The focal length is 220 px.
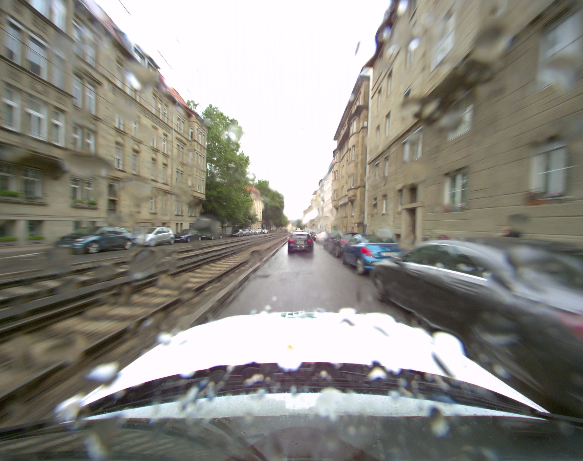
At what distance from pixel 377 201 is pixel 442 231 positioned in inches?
363

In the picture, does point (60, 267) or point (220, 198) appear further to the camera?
point (220, 198)

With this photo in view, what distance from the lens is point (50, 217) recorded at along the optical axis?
14.2 m

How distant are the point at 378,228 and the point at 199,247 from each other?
14081 mm

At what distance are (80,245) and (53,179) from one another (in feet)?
21.0

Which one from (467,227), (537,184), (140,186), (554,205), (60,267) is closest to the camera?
(554,205)

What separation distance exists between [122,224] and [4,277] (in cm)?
1668

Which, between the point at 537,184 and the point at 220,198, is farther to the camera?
the point at 220,198

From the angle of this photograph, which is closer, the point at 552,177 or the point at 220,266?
the point at 552,177

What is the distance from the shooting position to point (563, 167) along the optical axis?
5796mm

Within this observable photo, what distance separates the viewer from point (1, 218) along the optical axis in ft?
38.9

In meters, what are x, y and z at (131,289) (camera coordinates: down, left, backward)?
(1.41, 3.89, -5.17)

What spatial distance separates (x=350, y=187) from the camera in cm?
2689

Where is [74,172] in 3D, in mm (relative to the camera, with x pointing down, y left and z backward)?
(-4014, 15919, -15727)

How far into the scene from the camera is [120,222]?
783 inches

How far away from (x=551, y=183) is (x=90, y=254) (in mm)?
19657

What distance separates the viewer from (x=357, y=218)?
25.5 metres

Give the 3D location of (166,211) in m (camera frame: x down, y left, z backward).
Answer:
(-2.08, 15.80, -26.65)

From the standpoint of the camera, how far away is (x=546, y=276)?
6.49 ft

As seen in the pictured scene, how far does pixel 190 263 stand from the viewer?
906 centimetres

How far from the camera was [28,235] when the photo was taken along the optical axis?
13090 mm

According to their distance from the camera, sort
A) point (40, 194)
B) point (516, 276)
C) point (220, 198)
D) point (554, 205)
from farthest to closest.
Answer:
1. point (220, 198)
2. point (40, 194)
3. point (554, 205)
4. point (516, 276)

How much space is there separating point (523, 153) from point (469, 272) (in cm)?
695
